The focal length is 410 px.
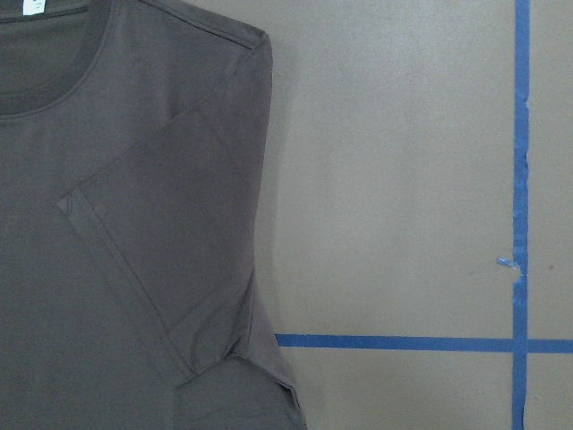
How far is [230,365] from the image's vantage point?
0.316 meters

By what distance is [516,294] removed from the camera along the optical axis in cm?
29.8

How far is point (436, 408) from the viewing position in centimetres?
30.4

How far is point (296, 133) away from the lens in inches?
12.36

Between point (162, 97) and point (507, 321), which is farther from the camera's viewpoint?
point (162, 97)

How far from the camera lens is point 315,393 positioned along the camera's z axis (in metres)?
0.313

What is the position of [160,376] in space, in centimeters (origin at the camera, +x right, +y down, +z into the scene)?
(-9.8, 12.6, 32.1)

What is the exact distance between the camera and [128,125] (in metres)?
0.327

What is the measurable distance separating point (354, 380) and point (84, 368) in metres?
0.213

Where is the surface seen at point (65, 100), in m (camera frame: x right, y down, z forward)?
(-0.178, -0.091, 0.332)

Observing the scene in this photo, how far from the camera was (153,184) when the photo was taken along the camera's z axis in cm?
32.4

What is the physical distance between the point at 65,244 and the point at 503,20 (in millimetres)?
373

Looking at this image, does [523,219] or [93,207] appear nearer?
[523,219]

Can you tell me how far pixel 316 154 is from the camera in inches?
12.30

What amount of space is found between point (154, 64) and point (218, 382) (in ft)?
0.828

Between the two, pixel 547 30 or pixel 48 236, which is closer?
pixel 547 30

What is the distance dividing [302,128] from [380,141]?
0.060 metres

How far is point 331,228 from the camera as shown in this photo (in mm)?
311

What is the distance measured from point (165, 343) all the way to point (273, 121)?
19.1 cm

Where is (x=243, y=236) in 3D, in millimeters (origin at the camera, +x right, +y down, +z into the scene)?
(-33, 18, 317)

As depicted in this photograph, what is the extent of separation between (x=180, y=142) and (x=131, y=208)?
2.54 inches
